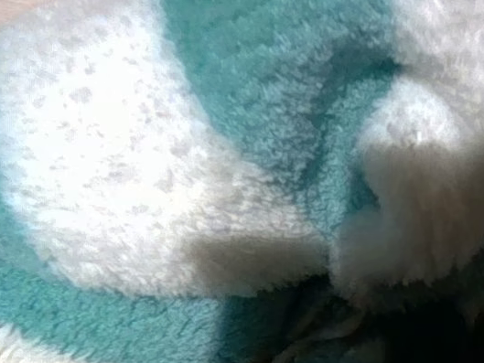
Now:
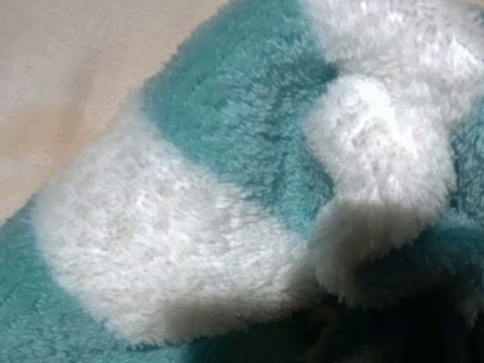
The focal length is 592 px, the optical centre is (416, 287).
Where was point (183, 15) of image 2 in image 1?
out of view
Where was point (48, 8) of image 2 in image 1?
out of view
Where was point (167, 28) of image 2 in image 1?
out of view
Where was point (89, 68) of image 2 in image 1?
out of view
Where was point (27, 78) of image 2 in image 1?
out of view
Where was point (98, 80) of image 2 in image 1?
out of view
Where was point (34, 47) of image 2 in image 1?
out of view
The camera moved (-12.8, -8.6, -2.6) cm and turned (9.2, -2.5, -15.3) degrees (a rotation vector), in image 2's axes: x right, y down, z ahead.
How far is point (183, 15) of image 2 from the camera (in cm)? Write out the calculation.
In image 1: out of view, so can't triangulate
Depth: about 15.1 cm
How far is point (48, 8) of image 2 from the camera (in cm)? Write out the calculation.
In image 1: out of view, so can't triangulate
Depth: about 14.8 cm
